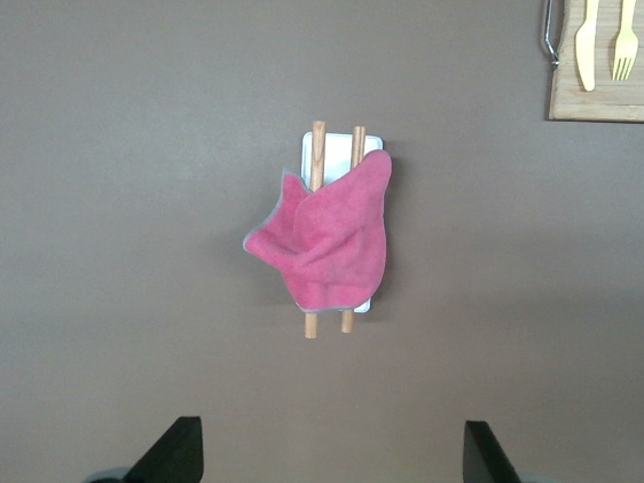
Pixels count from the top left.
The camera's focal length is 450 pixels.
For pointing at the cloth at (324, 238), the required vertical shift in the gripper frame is up.
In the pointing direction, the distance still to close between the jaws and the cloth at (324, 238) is 14.0in.
